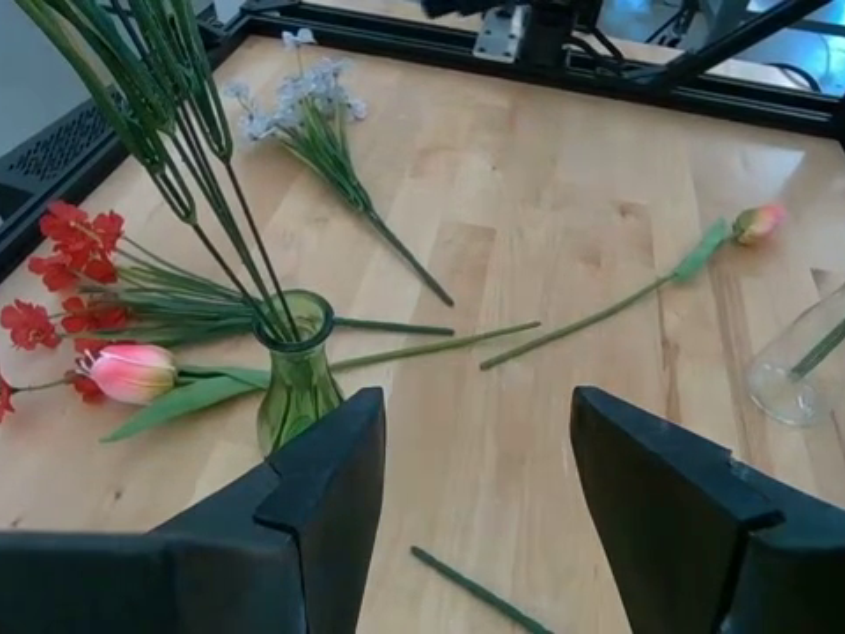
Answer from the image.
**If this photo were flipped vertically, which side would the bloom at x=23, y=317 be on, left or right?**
left

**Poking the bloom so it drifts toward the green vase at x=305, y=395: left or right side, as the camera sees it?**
left

